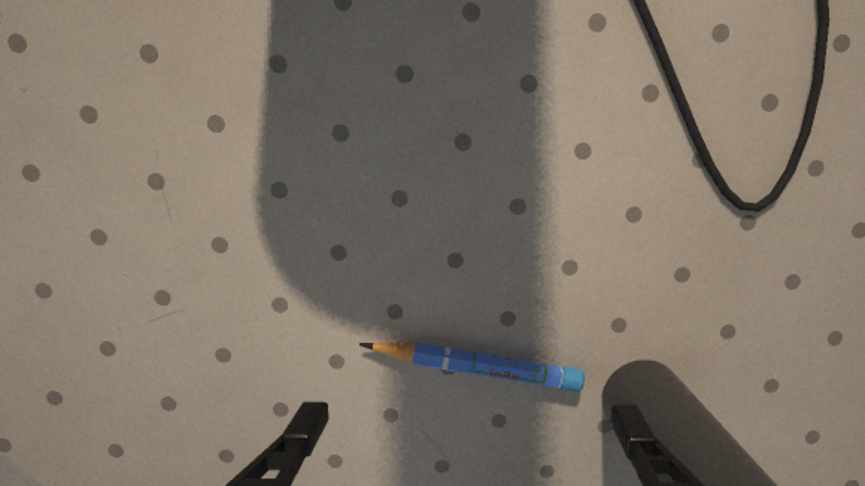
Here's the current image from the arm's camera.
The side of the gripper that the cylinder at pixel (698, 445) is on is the right.
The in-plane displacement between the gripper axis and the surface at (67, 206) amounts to 15.6 centimeters left and 6.1 centimeters up.
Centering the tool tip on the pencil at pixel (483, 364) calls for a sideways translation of 0.5 centimeters right.
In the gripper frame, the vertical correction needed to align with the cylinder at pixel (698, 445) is 0.4 centimeters down.
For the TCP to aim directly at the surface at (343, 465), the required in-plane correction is 5.6 centimeters left and 5.3 centimeters down.
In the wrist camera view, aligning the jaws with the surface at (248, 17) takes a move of 8.1 centimeters left and 13.0 centimeters up.
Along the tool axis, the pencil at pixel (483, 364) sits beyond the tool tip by 4.0 centimeters.
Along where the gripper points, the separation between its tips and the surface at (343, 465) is 4.6 centimeters.
